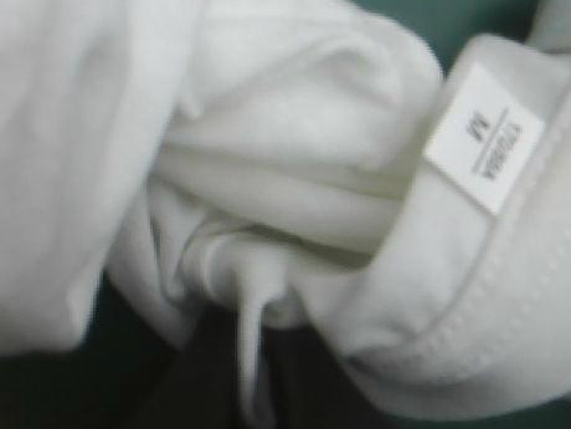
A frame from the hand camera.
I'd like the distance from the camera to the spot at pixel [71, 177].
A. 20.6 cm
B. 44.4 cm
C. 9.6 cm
C.
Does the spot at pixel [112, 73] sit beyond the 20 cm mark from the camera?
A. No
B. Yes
A.
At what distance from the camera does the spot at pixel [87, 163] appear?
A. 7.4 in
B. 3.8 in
B.
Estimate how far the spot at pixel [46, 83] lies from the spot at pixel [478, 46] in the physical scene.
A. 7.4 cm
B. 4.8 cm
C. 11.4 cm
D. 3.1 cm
A.
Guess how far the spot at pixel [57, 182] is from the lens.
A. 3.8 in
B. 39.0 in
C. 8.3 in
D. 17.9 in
A.
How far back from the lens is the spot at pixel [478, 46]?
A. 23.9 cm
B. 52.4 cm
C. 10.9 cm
C.
